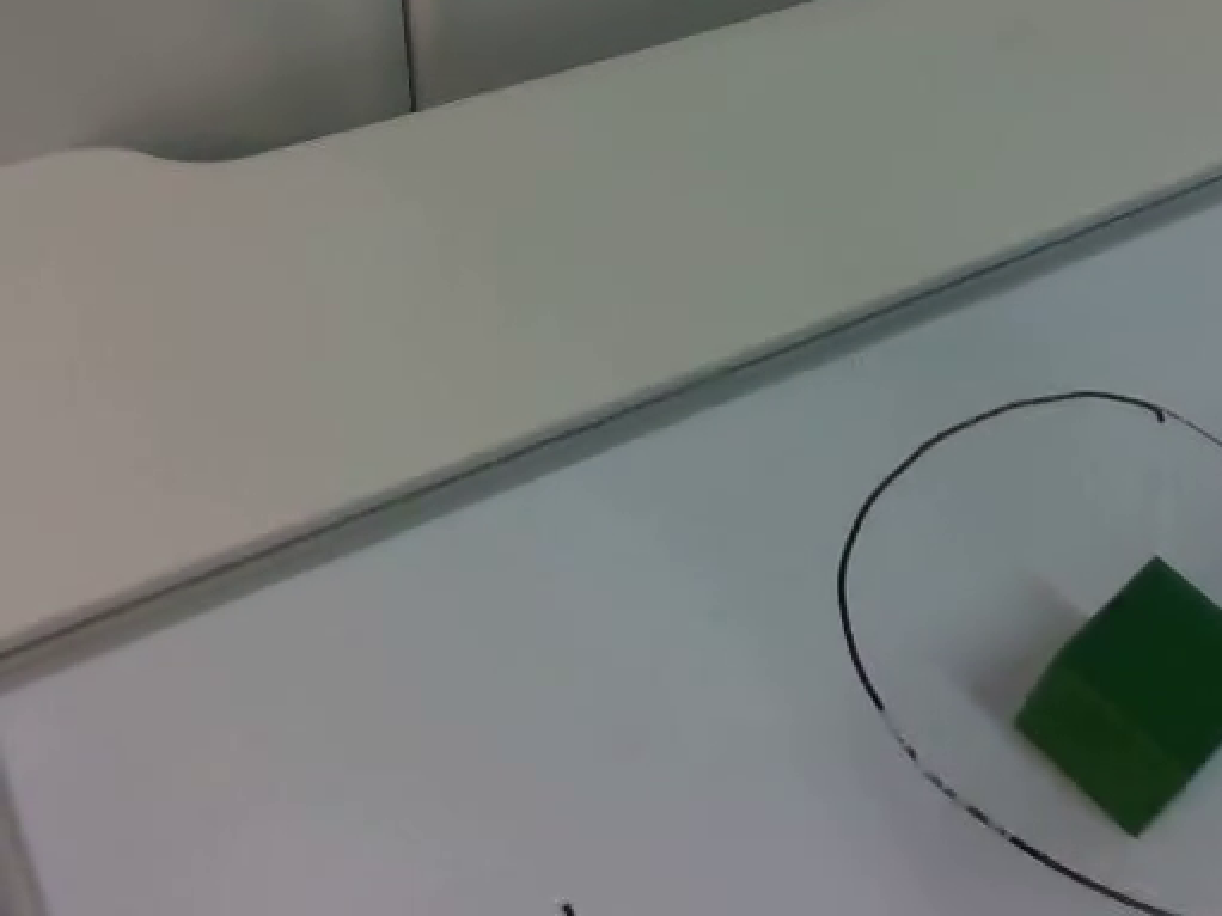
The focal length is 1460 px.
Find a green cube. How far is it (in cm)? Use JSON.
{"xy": [1151, 687], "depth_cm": 41.7}
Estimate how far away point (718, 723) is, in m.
0.448
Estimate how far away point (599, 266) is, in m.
0.561
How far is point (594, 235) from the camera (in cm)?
57.0
